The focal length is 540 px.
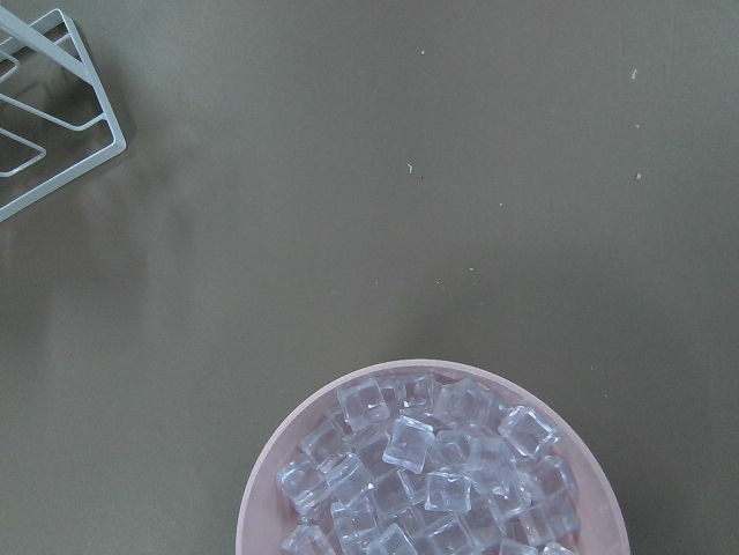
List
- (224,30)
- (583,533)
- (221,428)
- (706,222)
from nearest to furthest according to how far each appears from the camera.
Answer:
(583,533), (706,222), (221,428), (224,30)

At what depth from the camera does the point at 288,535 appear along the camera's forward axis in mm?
324

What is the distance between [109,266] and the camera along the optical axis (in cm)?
41.8

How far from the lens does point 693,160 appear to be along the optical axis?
358mm

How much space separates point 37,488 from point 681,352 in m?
0.477

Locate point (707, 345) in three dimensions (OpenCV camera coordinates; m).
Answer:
(0.219, 0.042, 0.347)

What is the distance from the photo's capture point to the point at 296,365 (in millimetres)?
388

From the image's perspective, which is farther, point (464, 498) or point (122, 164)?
point (122, 164)

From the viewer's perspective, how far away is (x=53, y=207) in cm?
43.0

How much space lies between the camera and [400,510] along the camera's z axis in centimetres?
31.9

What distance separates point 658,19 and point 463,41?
0.438 feet

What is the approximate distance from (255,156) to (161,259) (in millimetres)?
107

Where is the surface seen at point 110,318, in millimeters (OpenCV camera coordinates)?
(-200, 29, 414)

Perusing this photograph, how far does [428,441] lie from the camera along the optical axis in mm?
306

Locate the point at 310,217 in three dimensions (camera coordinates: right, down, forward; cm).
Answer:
(-4.4, -4.6, 39.6)

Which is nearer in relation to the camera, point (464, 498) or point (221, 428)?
point (464, 498)

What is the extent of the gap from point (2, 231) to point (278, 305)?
243mm

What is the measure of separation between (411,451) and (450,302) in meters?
0.113

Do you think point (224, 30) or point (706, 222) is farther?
point (224, 30)

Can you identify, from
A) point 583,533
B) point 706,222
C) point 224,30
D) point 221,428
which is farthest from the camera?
point 224,30

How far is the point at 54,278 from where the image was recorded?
0.424 meters

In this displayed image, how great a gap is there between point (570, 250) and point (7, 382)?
43.9cm

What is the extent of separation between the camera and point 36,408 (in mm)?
417
